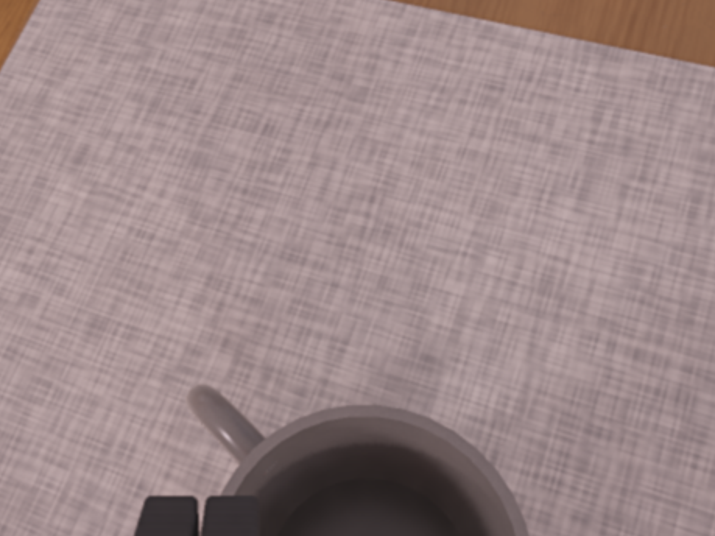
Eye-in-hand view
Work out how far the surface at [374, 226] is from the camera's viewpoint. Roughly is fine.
about 0.31 m

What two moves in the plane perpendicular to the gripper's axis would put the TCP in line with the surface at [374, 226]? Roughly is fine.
right 0.06 m, up 0.03 m

